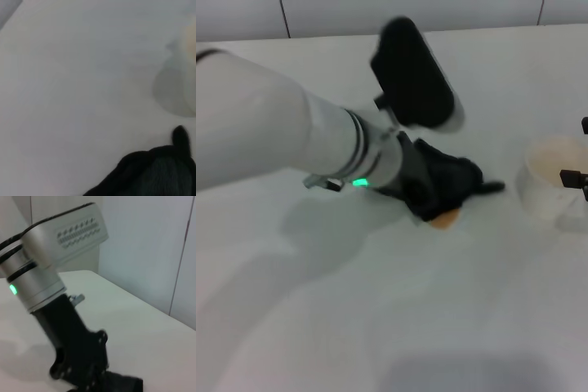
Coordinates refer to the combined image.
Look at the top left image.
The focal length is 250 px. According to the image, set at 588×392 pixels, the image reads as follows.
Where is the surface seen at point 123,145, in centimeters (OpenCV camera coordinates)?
(2.5, 4.6, 23.9)

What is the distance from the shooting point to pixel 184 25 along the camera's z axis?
311mm

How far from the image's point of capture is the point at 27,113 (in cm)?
28.5

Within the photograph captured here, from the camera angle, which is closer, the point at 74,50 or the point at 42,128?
the point at 42,128

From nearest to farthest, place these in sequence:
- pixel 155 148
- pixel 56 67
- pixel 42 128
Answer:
pixel 155 148 → pixel 42 128 → pixel 56 67

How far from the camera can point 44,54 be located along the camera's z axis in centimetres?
33.5

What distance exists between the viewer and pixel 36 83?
30.8 cm

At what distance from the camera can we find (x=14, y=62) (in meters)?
0.339

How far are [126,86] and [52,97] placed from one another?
87 millimetres

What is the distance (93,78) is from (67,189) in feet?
0.419

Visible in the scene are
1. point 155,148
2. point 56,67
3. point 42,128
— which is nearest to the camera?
point 155,148

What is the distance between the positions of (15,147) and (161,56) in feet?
0.629

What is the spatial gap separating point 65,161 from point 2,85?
0.141 metres

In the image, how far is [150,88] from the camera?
10.56 inches

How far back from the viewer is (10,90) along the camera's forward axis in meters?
0.311

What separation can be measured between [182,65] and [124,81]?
0.065 meters

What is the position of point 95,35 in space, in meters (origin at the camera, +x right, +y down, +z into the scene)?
(-0.004, -0.084, 0.334)

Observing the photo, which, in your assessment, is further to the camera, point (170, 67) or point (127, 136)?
point (170, 67)

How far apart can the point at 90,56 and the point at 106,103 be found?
0.247ft

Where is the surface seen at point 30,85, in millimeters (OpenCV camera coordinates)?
(-83, -16, 308)

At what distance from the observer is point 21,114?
285 mm

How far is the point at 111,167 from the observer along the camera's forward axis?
9.03 inches

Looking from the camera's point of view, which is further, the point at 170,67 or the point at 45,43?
the point at 45,43
